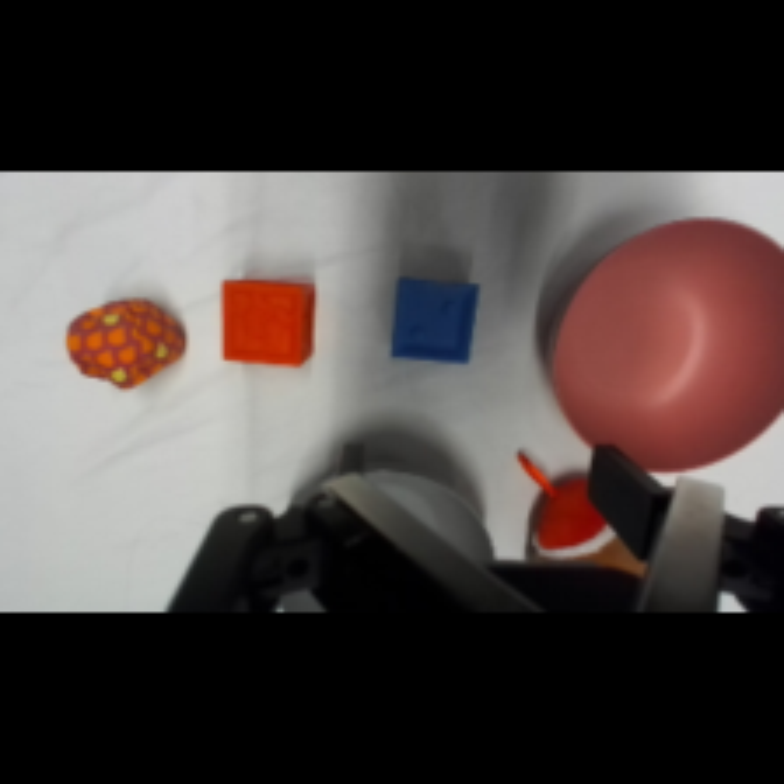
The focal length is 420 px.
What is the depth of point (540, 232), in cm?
33.0
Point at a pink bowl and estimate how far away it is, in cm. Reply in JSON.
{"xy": [670, 355], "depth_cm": 34.9}
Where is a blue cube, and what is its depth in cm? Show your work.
Location: (435, 323)
Edge pixels: (398, 317), (475, 325)
Size in pixels = sqrt((475 - 398)^2 + (325 - 317)^2) = 77 px
Real size ≈ 5.4 cm
Distance from the camera = focal length * real size / size in pixels = 420 * 5.4 / 77 = 29.5 cm
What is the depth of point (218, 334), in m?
0.348
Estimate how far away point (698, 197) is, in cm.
32.4
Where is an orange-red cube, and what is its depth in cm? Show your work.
Location: (264, 323)
Edge pixels: (269, 285), (269, 362)
Size in pixels = 362 - 285 = 77 px
Real size ≈ 5.4 cm
Distance from the camera = focal length * real size / size in pixels = 420 * 5.4 / 77 = 29.5 cm
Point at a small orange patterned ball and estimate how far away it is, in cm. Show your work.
Location: (120, 344)
Edge pixels: (126, 302), (126, 386)
Size in pixels = 386 - 302 = 84 px
Real size ≈ 6.0 cm
Distance from the camera = focal length * real size / size in pixels = 420 * 6.0 / 84 = 30.0 cm
